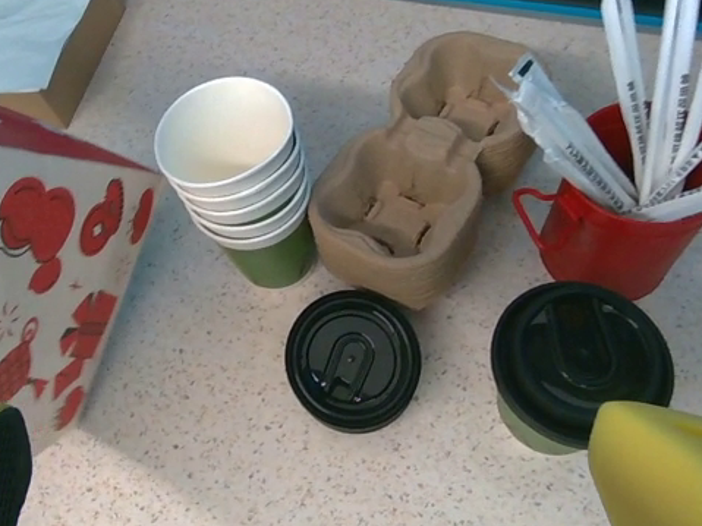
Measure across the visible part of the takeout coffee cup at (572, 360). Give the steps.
Physical span ≈ 8.9 cm
Opposite edges: (496, 400), (651, 320)
Span in pixels = √((651 - 496)² + (400 - 320)²) = 174 px
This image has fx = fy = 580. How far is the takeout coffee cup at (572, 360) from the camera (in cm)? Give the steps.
Depth = focal length × physical span / span in pixels = 580 × 8.9 / 174 = 29.7 cm
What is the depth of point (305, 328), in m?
0.391
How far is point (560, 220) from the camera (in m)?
0.388
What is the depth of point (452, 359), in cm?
42.2
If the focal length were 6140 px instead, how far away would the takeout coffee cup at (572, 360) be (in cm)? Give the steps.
Depth = focal length × physical span / span in pixels = 6140 × 8.9 / 174 = 314.1 cm
